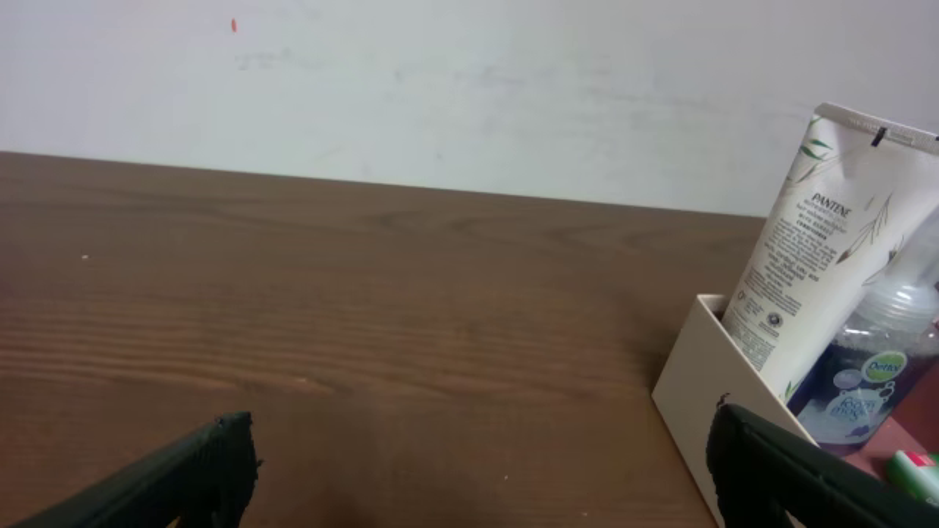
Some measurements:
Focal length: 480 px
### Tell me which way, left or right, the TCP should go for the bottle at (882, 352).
Right

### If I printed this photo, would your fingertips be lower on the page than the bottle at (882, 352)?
Yes

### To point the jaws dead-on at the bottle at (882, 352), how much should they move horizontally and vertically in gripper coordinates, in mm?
Right 230 mm; down 88 mm

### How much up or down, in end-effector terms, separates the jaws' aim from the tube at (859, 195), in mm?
Up 5 mm

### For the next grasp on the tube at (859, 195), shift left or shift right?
Right

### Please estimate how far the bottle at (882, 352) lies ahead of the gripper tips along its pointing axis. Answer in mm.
Approx. 145 mm

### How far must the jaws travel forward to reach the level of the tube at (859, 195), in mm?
Approx. 138 mm

